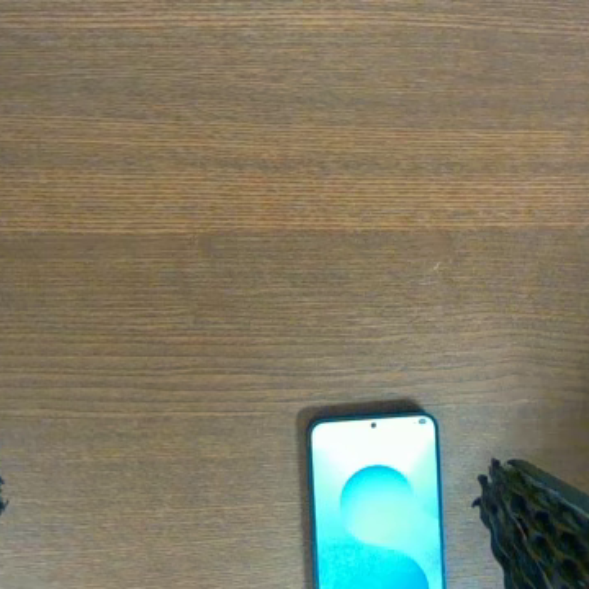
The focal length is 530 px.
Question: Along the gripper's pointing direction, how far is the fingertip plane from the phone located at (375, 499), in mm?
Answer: 148 mm.

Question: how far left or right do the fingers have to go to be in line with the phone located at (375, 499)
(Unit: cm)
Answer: About 7.1 cm to the right, I think.

